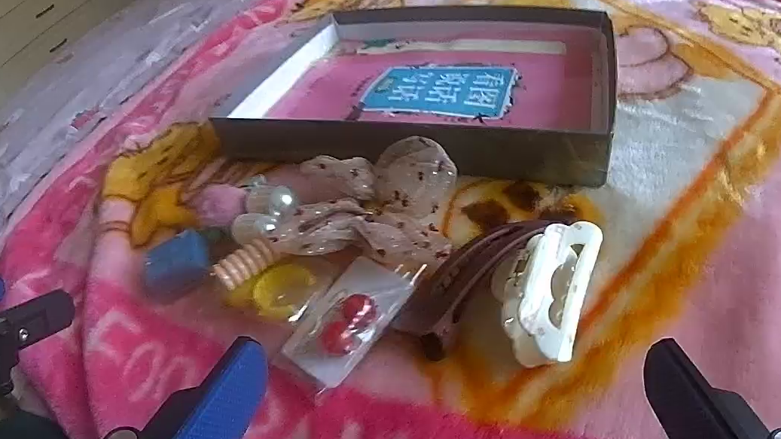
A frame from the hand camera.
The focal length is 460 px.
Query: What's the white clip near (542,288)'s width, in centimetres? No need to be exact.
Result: about 5 centimetres
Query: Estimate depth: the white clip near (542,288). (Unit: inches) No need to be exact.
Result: about 8 inches
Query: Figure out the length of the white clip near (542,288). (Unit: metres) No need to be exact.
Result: about 0.07 metres
